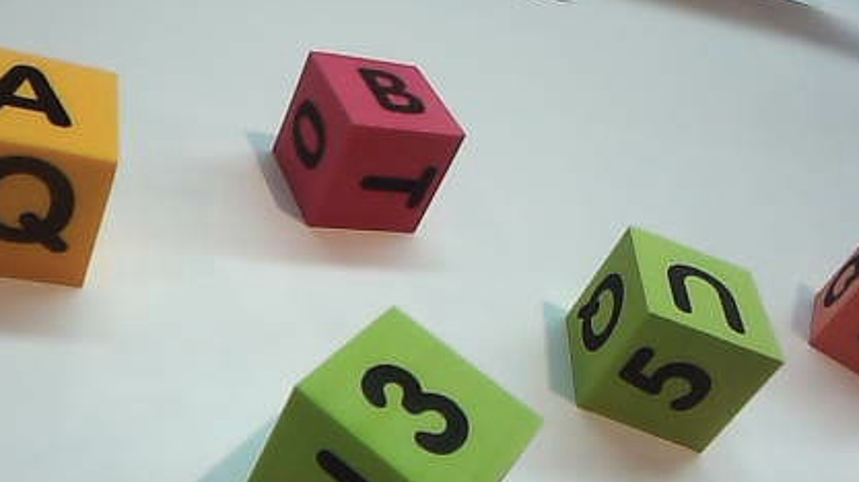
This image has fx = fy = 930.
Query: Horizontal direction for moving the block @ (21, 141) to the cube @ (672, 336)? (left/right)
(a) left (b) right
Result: b
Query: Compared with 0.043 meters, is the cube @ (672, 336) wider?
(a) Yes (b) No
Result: a
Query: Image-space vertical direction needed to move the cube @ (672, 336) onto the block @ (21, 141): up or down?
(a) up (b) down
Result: a
